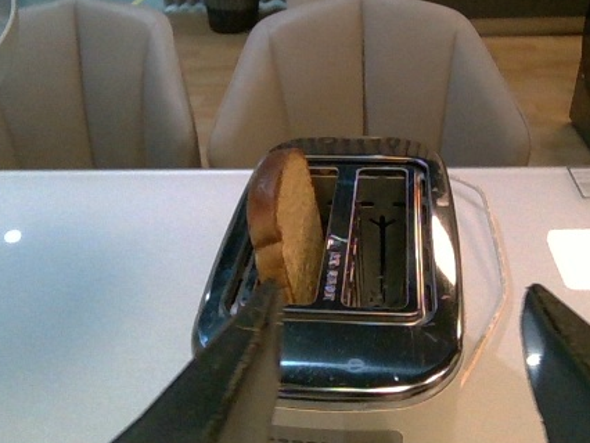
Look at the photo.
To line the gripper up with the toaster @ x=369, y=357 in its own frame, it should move 0.1 centimetres left and 14.7 centimetres down.
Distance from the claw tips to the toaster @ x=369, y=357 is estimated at 18.9 centimetres.
